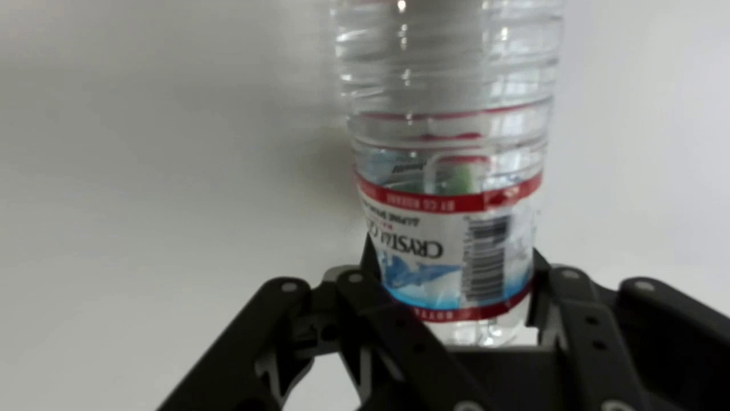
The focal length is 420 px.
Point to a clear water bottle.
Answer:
(456,142)

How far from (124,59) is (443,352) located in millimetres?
159

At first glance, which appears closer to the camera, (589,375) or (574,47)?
(589,375)

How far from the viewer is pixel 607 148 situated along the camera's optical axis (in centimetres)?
17.8

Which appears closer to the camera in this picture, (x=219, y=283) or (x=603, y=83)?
(x=603, y=83)

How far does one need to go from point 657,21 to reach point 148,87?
7.75 inches

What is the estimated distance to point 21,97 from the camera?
16.7 centimetres

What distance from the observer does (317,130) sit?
173mm

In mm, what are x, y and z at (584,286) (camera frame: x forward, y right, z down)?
(121, 62, 23)

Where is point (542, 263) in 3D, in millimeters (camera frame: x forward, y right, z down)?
(138, 57, 18)

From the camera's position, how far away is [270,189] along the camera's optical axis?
0.18 m

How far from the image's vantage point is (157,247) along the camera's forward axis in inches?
7.80

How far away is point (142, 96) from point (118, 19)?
28 millimetres

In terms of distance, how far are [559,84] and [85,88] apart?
188 mm

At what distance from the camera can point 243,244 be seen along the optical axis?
198mm

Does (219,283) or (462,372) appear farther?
(219,283)

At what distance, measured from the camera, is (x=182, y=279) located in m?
0.21

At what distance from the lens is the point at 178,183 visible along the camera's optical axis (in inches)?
7.24
